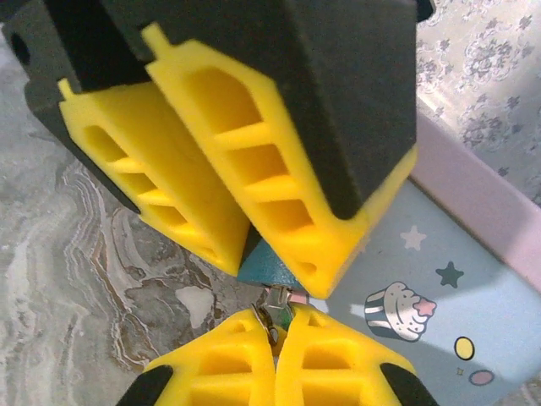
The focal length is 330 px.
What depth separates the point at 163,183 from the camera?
80mm

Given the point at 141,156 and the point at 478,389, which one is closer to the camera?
the point at 141,156

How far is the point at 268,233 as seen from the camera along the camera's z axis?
0.218 ft

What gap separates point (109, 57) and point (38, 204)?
130mm

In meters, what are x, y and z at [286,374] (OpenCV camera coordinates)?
(0.003, 0.032, 0.061)

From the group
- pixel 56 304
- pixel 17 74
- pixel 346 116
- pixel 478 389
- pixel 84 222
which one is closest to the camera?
pixel 346 116

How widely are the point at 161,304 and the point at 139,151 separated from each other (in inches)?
4.25

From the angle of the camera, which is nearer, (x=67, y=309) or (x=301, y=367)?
(x=301, y=367)

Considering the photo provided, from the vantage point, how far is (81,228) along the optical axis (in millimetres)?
166

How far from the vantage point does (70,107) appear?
72 millimetres

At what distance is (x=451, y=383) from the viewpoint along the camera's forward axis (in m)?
0.107

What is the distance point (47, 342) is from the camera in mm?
132

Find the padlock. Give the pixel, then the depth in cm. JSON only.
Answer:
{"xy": [268, 266], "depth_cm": 9.3}

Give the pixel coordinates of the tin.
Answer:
(439, 280)

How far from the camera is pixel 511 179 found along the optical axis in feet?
1.309

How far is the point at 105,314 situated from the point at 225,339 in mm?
99

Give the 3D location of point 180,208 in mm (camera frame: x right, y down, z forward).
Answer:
(-24, 2, 85)

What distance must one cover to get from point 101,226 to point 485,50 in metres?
0.451

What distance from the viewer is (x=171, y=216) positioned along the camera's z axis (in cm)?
9.1

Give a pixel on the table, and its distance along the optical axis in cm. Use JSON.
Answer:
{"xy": [85, 255], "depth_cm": 15.9}

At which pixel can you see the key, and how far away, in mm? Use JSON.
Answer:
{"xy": [276, 305], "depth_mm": 92}
